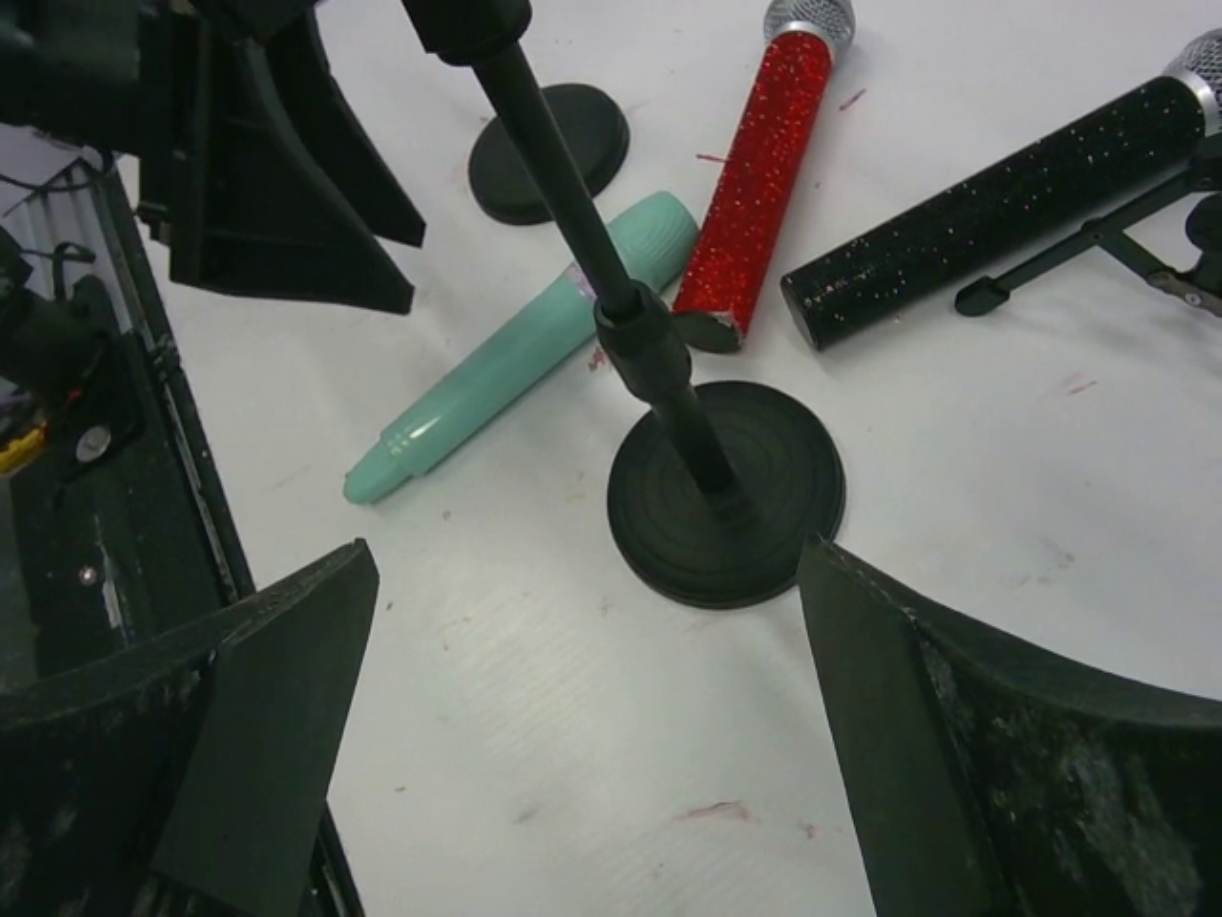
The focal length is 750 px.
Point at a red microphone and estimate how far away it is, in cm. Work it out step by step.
Position in the image: (808, 33)
Edge pixels: (728, 160), (795, 181)
Size in the image = sqrt((795 - 728)^2 + (181 - 160)^2) = 70 px
True size: about 3.7 cm
Distance from the camera = focal length * true size / size in the image = 750 * 3.7 / 70 = 39.6 cm
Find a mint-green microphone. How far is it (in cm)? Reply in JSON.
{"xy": [652, 234], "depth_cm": 38.2}
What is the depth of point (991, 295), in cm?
33.3
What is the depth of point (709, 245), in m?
0.373
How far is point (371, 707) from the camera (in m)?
0.366
